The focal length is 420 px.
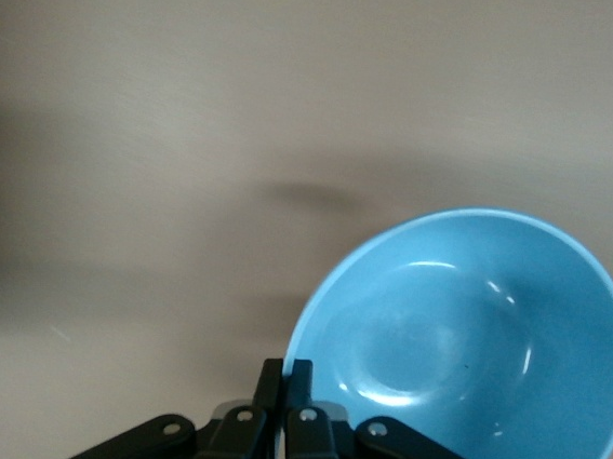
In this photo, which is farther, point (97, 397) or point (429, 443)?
point (97, 397)

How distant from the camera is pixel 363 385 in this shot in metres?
0.196

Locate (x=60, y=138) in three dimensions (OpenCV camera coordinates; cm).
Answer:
(-13.4, -5.0, 23.0)

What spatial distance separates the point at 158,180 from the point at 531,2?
226 mm

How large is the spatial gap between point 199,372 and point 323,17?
21.8 centimetres

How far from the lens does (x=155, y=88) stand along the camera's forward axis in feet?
0.747

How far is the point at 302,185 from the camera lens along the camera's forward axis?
24.0 cm

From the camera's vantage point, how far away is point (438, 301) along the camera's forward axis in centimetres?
19.0

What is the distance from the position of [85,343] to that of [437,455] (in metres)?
0.227

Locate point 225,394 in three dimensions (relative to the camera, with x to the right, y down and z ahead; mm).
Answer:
(-51, 104, 261)

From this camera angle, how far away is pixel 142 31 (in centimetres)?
22.2

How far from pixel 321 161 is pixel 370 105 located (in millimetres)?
41

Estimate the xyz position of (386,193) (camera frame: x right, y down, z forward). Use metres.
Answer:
(0.046, -0.021, 0.243)

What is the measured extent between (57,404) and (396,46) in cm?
29.4

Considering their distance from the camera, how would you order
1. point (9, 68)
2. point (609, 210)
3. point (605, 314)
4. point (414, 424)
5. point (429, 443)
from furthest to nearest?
point (609, 210) > point (9, 68) > point (414, 424) > point (605, 314) > point (429, 443)

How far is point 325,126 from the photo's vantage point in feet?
0.770

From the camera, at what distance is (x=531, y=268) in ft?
0.556

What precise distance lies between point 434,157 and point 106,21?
19.0 centimetres

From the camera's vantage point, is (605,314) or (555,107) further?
(555,107)

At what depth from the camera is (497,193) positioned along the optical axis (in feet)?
0.805

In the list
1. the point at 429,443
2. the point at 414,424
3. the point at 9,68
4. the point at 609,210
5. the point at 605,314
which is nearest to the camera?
the point at 429,443

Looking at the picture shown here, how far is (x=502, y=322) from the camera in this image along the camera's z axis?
18.7 cm
